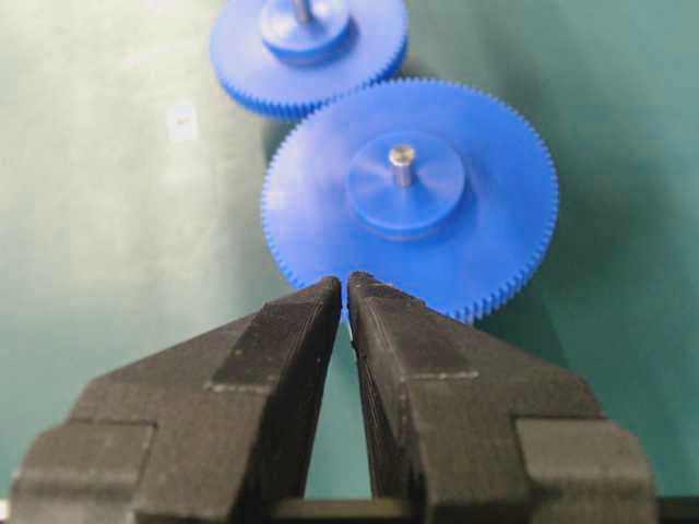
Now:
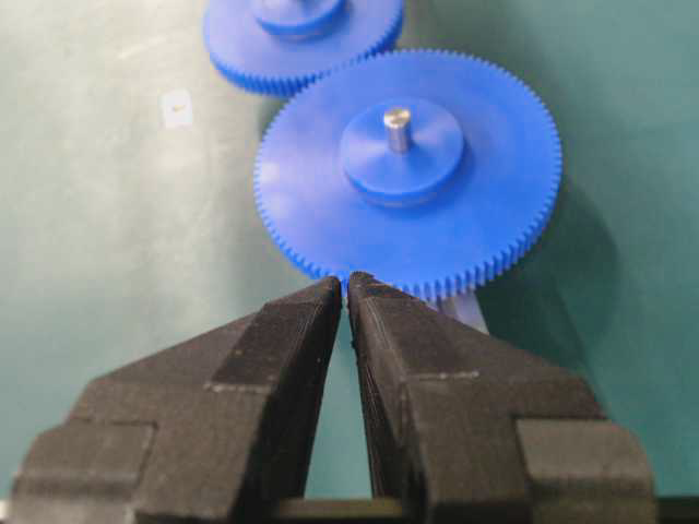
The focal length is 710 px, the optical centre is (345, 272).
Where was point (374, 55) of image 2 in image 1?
[379, 82]
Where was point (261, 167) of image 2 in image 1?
[268, 194]
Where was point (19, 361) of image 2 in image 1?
[25, 373]
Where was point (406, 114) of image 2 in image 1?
[412, 152]
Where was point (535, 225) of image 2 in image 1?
[532, 262]
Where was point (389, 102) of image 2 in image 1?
[395, 134]
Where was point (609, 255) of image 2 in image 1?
[601, 289]
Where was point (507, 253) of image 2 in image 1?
[504, 290]
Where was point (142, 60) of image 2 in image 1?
[147, 69]
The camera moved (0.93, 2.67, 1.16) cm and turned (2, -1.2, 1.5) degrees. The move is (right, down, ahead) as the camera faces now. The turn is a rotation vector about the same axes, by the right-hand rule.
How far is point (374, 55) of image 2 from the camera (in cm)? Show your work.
Match in image 1: (379, 82)
Lens distortion: small
Corrected for the turn = (379, 82) rotated by (-2, 1.2, -1.5) degrees = (389, 107)
Parallax in y = 107 - 55 = 52 px
Pixels from centre = 107 - 272 = -165 px
Depth = (focal length * move down - pixels from centre * move ahead) / parallax = (710 * 2.67 - (-165) * 1.16) / 52 = (1895.7 - (-191.4)) / 52 = 2087.1 / 52 = 40.1 cm
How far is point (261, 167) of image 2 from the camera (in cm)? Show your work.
Match in image 1: (268, 194)
Lens distortion: small
Corrected for the turn = (268, 194) rotated by (-2, 1.2, -1.5) degrees = (282, 221)
Parallax in y = 221 - 167 = 54 px
Pixels from centre = 221 - 272 = -51 px
Depth = (focal length * move down - pixels from centre * move ahead) / parallax = (710 * 2.67 - (-51) * 1.16) / 54 = (1895.7 - (-59.16)) / 54 = 1954.86 / 54 = 36.2 cm
